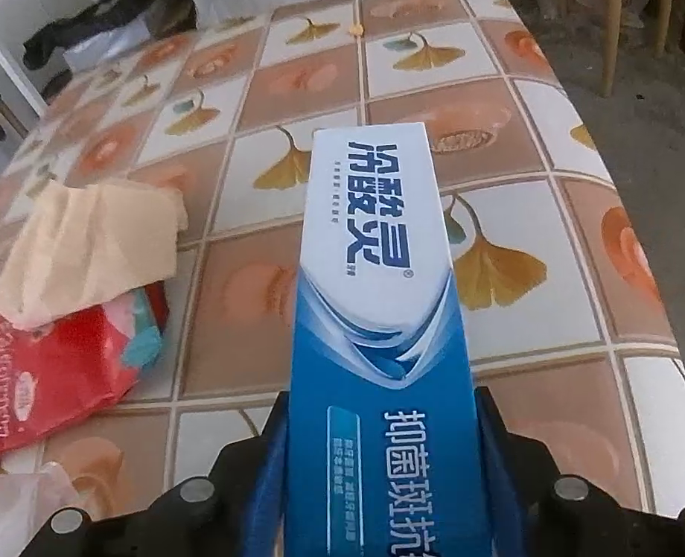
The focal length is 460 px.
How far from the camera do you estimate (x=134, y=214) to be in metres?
0.219

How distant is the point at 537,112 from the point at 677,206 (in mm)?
700

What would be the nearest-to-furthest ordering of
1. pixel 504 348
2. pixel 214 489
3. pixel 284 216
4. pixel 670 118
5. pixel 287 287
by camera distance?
pixel 214 489
pixel 504 348
pixel 287 287
pixel 284 216
pixel 670 118

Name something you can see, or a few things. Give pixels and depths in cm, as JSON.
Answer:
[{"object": "blue toothpaste box", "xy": [386, 395], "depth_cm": 10.5}]

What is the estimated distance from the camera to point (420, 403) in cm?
10.3

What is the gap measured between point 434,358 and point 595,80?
117.2 cm

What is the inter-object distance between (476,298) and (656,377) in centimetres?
8.2

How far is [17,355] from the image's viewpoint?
250 mm

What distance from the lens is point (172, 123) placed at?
0.358 m

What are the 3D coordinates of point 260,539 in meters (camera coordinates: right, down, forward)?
(-0.016, 0.048, 0.075)

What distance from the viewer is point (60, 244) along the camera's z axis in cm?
20.8

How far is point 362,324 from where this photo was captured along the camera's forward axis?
11.5 centimetres

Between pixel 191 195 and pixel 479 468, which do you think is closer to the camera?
pixel 479 468

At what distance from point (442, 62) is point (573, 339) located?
22.5 cm

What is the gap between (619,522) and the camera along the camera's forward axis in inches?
2.38

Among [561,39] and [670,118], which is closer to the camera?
[670,118]

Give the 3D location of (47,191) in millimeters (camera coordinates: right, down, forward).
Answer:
(-161, -48, 208)

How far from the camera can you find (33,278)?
213mm
